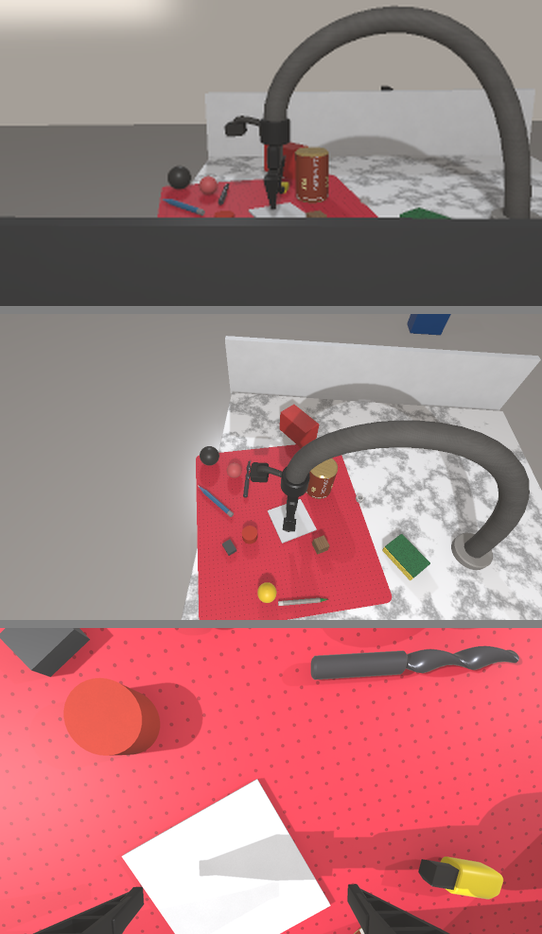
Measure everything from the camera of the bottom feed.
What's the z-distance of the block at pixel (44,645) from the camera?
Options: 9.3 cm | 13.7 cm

13.7 cm

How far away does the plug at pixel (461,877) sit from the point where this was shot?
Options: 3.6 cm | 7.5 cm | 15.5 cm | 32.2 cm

15.5 cm

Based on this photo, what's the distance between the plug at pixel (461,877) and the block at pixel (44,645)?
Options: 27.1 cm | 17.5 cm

27.1 cm

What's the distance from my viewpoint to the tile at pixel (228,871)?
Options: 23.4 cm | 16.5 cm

16.5 cm

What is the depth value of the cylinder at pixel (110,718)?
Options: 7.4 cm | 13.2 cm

13.2 cm

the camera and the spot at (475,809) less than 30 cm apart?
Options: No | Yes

Yes

